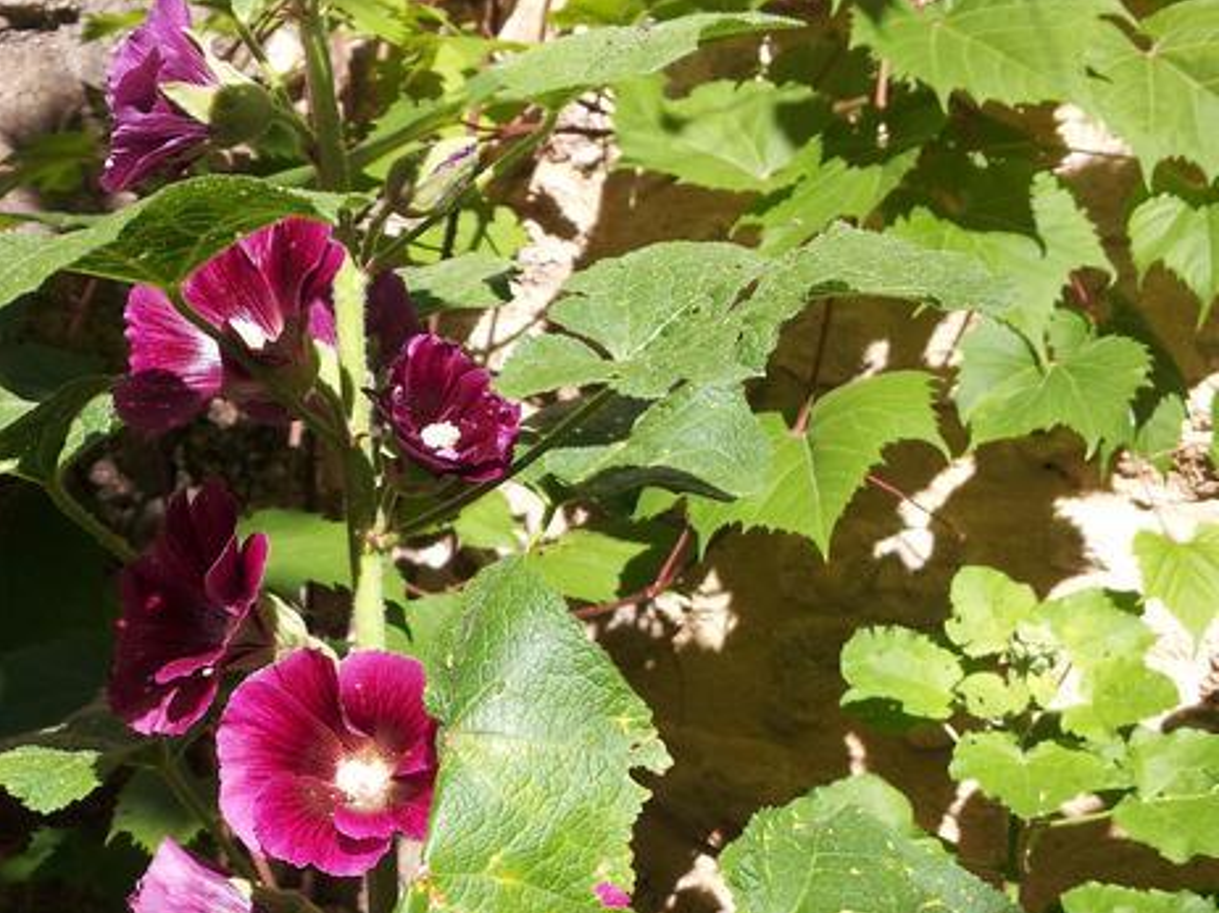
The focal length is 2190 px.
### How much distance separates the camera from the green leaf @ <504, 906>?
69.1 cm.

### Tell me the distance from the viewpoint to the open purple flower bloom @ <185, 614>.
82.4 cm.

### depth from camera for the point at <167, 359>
82.4 cm.

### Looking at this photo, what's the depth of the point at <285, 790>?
77.5 cm.

